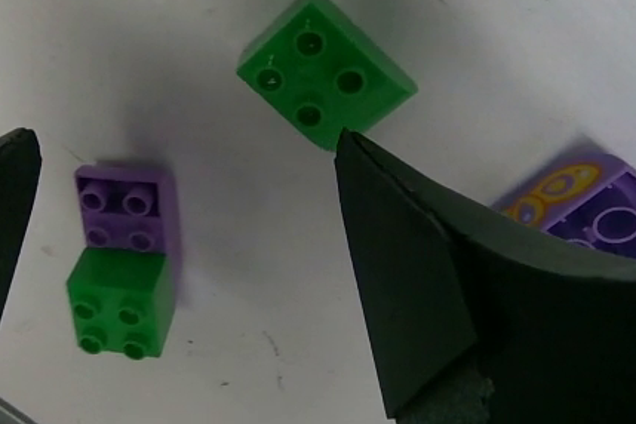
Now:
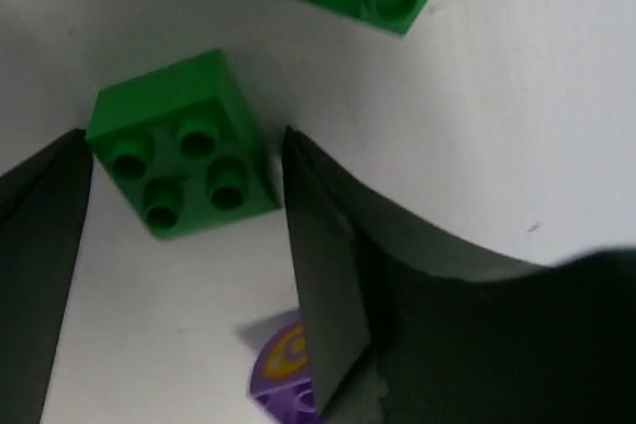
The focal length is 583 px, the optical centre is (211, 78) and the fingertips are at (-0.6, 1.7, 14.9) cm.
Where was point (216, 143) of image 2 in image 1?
[324, 40]
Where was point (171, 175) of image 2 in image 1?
[302, 78]
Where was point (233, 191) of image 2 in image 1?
[353, 76]
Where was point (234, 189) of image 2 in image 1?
[353, 73]
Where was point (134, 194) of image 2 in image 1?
[280, 101]
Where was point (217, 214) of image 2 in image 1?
[349, 98]
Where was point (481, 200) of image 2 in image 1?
[602, 39]
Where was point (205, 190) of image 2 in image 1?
[333, 82]
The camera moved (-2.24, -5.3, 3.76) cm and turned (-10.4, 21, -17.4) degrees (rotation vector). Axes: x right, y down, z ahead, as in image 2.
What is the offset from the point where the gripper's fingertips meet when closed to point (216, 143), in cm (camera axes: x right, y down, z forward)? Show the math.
Match in image 1: (324, 40)
Lens distortion: small
Corrected for the turn = (324, 40) rotated by (10.4, -21, 17.4) degrees = (134, -64)
Disparity in y = -64 − 143 = -207 px
Pixels from centre = -64 − 78 = -142 px
Depth = (focal length × move down − pixels from centre × move ahead) / disparity = (583 × (-5.3) − (-142) × 3.76) / (-207) = (-3089.9 − (-533.92)) / (-207) = -2555.98 / (-207) = 12.3 cm
Right of the camera = (x − centre x) × depth / focal length = (216 − 211) × 12.3 / 583 = 0.1 cm
Down from the camera = (y − centre y) × depth / focal length = (143 − 78) × 12.3 / 583 = 1.4 cm
Offset = (right, down, depth) − fingertips = (0.1, 1.4, 12.3) − (-0.6, 1.7, 14.9) = (0.7, -0.3, -2.6) cm
Between the fingers? no
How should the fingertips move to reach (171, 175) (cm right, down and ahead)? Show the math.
Match in image 1: (302, 78)
Lens distortion: small
Corrected for the turn = (302, 78) rotated by (10.4, -21, 17.4) degrees = (101, -34)
Disparity in y = -34 − 175 = -209 px
Pixels from centre = -34 − 78 = -112 px
Depth = (focal length × move down − pixels from centre × move ahead) / disparity = (583 × (-5.3) − (-112) × 3.76) / (-209) = (-3089.9 − (-421.12)) / (-209) = -2668.78 / (-209) = 12.8 cm
Right of the camera = (x − centre x) × depth / focal length = (171 − 211) × 12.8 / 583 = -0.9 cm
Down from the camera = (y − centre y) × depth / focal length = (175 − 78) × 12.8 / 583 = 2.1 cm
Offset = (right, down, depth) − fingertips = (-0.9, 2.1, 12.8) − (-0.6, 1.7, 14.9) = (-0.3, 0.4, -2.1) cm
Between the fingers? maybe
